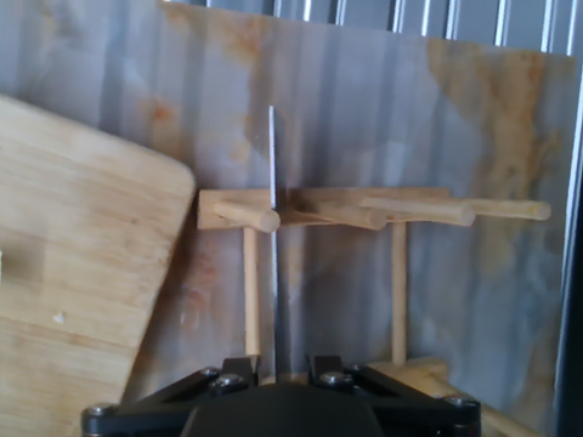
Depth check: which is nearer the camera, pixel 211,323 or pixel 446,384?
Pixel 211,323 is nearer the lens.
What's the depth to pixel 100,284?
Around 10.7 in.
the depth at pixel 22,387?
Close to 10.4 in.
